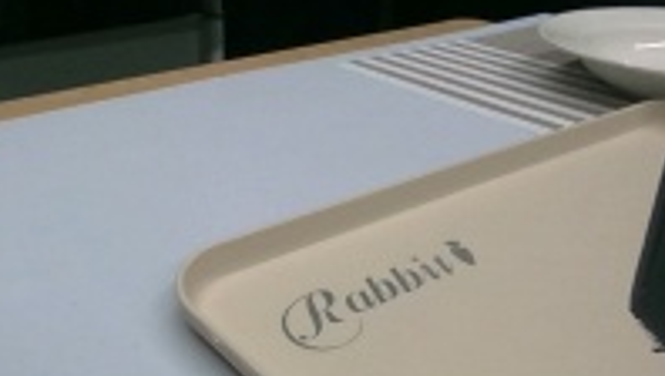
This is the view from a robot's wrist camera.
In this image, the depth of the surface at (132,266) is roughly 12 in.
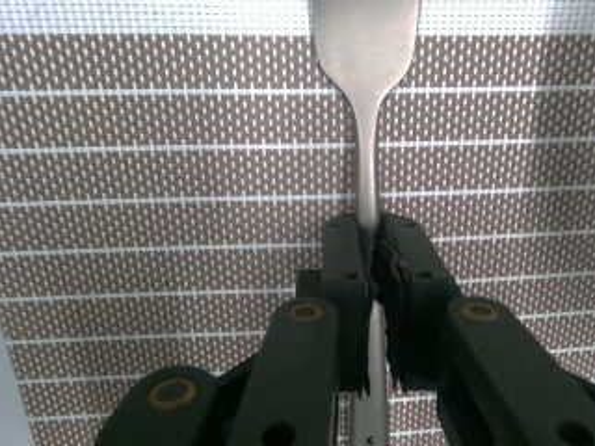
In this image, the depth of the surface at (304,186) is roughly 4 in.
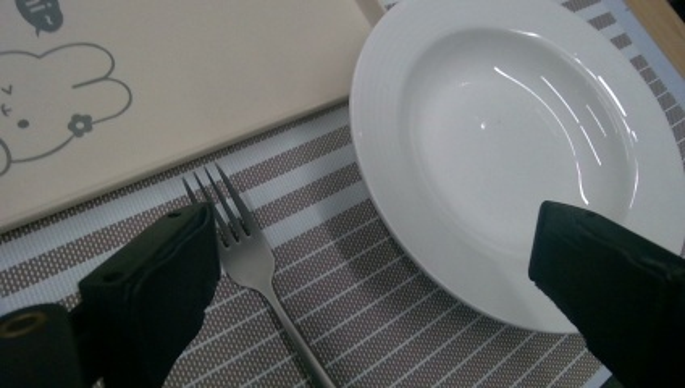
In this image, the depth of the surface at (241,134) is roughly 7 in.
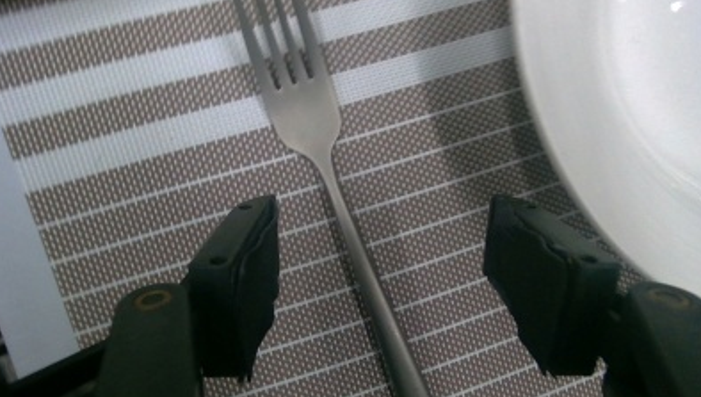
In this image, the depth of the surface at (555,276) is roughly 3 in.
